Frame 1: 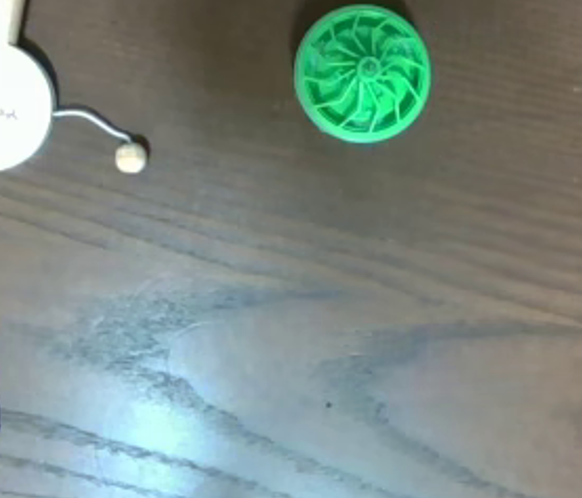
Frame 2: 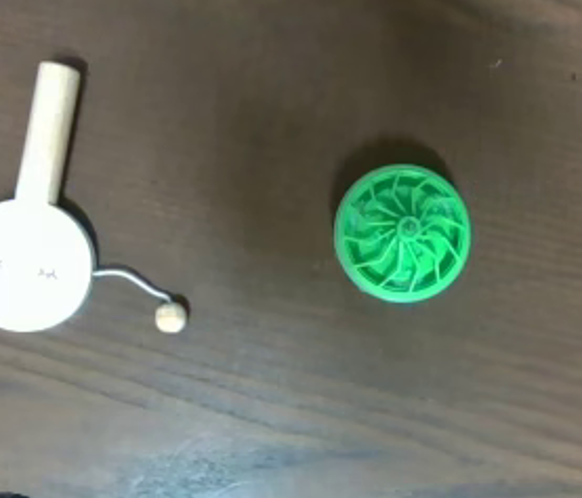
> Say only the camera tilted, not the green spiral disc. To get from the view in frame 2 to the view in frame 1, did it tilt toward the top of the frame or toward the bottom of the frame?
toward the bottom of the frame
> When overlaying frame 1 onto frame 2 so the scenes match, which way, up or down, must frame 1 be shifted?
down
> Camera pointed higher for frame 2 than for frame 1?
yes
